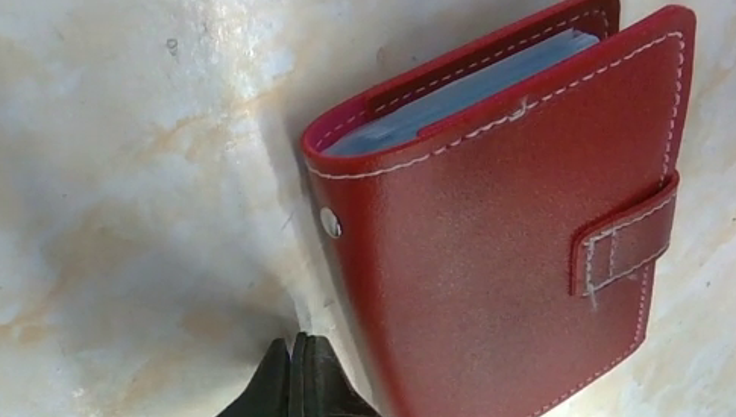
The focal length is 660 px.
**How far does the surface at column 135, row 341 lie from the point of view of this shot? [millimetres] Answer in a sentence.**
From the viewpoint of this photo, the surface at column 135, row 341 is 124mm away.

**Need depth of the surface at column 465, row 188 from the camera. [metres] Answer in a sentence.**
Looking through the camera, the surface at column 465, row 188 is about 0.122m away.

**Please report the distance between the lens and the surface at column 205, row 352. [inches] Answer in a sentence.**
In camera coordinates, the surface at column 205, row 352 has a depth of 5.4in.

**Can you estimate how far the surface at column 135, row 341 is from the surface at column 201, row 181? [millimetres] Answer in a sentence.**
The real-world distance between the surface at column 201, row 181 and the surface at column 135, row 341 is approximately 35mm.

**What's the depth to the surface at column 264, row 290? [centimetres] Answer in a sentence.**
The surface at column 264, row 290 appears at a camera distance of 13.8cm.

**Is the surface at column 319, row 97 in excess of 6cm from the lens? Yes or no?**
Yes

